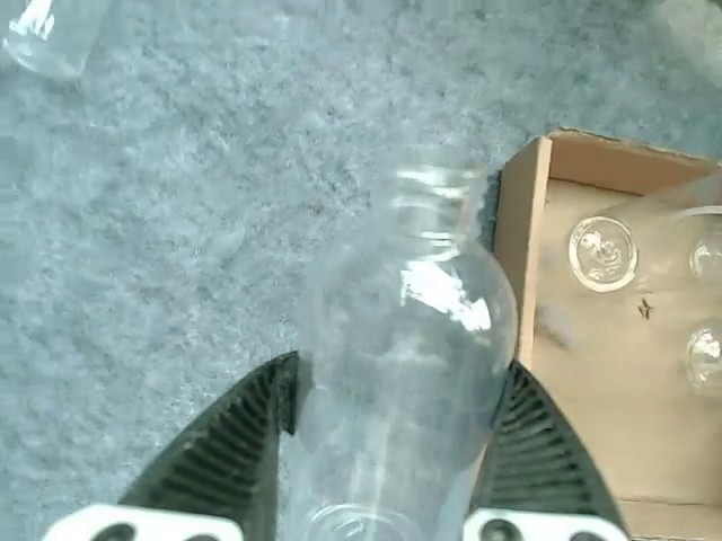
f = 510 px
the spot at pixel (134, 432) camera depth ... 21cm
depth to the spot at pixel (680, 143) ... 26cm
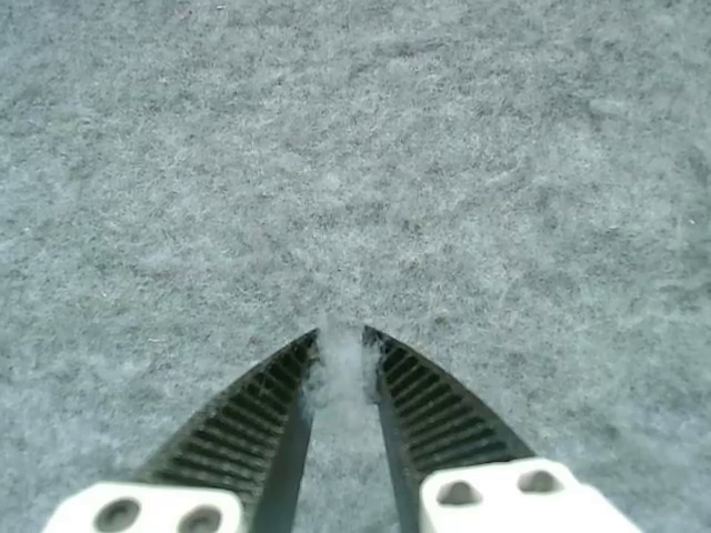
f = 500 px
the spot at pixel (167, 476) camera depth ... 8cm
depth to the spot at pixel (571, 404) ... 15cm
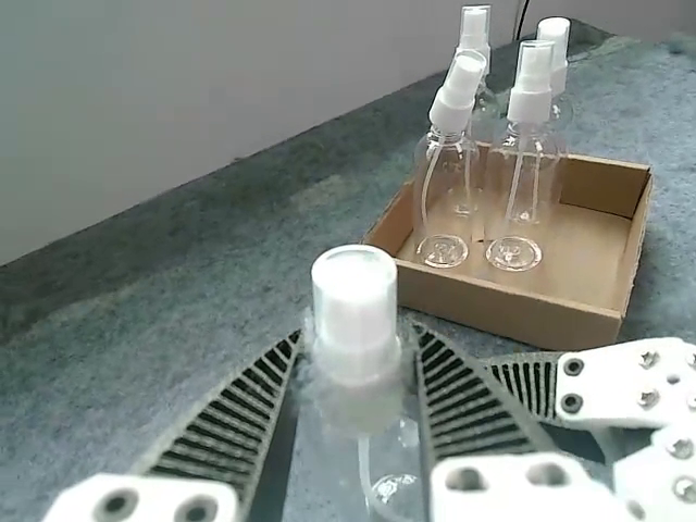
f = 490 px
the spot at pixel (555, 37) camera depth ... 28cm
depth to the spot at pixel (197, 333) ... 34cm
